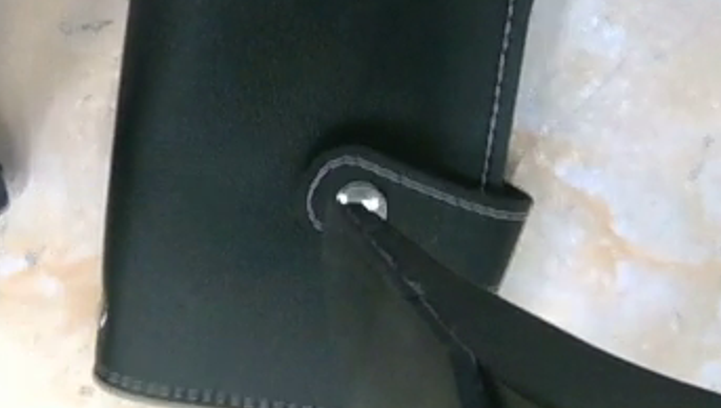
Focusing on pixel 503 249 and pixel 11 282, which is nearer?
pixel 503 249

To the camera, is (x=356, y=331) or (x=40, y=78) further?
(x=40, y=78)

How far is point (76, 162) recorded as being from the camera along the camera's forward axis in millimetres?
196

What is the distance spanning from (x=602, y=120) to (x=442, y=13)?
41 millimetres

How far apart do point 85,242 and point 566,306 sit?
105 mm

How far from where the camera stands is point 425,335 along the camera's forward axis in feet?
0.324

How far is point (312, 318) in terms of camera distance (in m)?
0.191

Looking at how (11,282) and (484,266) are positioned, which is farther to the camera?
(11,282)

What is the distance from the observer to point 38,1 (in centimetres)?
18.3

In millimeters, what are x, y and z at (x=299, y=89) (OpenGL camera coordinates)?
(-12, 22, -174)

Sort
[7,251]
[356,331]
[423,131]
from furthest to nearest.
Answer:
[7,251], [423,131], [356,331]

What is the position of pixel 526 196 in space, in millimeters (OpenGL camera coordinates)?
(31, 2, -187)

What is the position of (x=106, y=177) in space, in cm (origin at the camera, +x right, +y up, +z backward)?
(-5.6, 0.6, -19.7)

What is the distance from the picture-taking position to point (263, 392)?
198 millimetres

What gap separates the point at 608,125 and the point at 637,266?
0.100ft

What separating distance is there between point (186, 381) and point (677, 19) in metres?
0.122

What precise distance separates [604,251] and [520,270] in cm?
1.7

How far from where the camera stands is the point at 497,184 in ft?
0.597

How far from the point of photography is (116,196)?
0.187m

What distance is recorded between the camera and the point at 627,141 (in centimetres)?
19.0

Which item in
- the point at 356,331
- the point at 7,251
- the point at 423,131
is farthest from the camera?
the point at 7,251

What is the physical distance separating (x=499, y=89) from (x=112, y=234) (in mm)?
84

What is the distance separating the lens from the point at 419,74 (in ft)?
0.564
